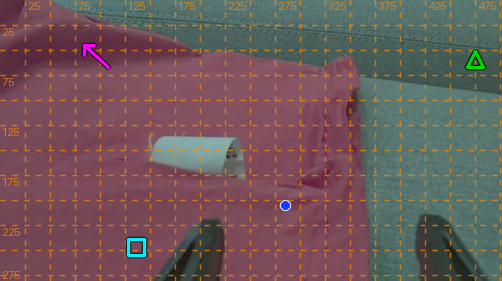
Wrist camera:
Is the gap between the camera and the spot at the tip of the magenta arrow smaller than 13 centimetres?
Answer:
no
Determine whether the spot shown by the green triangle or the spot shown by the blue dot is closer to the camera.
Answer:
the spot shown by the blue dot
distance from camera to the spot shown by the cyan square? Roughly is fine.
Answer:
14 centimetres
